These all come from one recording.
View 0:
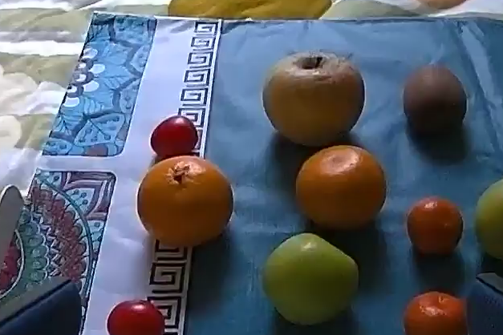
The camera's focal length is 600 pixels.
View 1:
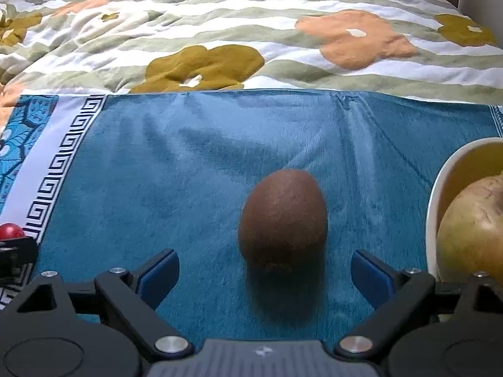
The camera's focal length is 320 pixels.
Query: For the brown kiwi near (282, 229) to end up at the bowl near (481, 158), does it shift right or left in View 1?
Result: Right
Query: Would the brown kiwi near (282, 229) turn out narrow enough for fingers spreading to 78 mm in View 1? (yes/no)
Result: Yes
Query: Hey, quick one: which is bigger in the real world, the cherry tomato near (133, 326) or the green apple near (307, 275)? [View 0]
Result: The green apple
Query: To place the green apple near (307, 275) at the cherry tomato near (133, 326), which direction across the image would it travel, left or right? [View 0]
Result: Left
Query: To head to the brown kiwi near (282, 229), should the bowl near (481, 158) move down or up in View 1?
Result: Down
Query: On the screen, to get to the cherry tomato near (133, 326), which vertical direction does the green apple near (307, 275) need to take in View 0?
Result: Down
